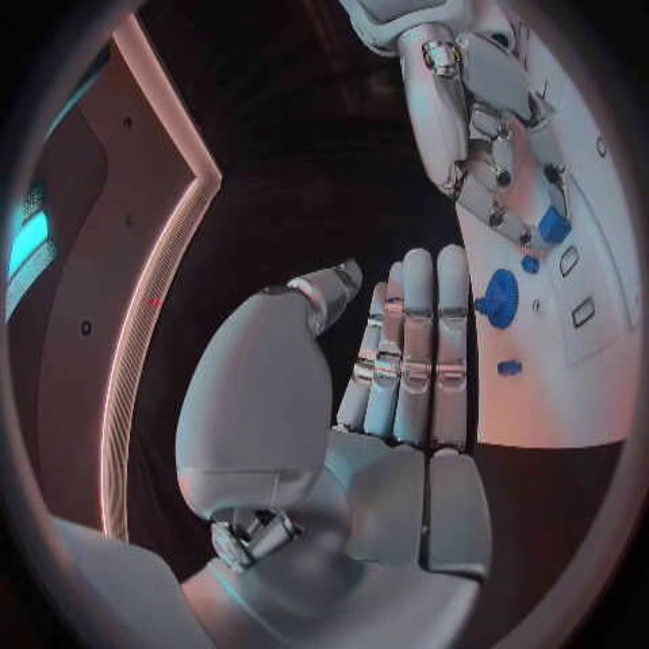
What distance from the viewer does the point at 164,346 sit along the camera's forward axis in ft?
3.04

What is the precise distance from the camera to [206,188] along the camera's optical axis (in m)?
1.08

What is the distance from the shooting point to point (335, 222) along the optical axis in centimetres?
76.3

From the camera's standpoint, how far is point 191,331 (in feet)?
2.84

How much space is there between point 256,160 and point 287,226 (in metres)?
0.65

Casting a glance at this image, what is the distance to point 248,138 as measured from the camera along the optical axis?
914 mm

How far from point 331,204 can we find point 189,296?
3.075 ft

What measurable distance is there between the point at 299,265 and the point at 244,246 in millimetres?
377

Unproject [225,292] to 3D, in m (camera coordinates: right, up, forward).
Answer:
(-0.532, 0.132, 0.849)

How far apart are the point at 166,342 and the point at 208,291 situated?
46.2 centimetres

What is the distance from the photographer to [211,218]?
107.7 cm

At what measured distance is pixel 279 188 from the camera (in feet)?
3.04

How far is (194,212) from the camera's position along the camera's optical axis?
3.446ft

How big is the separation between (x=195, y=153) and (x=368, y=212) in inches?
54.44

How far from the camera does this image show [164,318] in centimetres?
99.2

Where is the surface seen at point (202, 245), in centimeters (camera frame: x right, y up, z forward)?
(-85.9, 43.1, 102.6)

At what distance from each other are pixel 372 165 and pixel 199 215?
4.035 feet

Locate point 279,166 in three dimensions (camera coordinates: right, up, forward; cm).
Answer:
(-31.7, 80.8, 98.5)
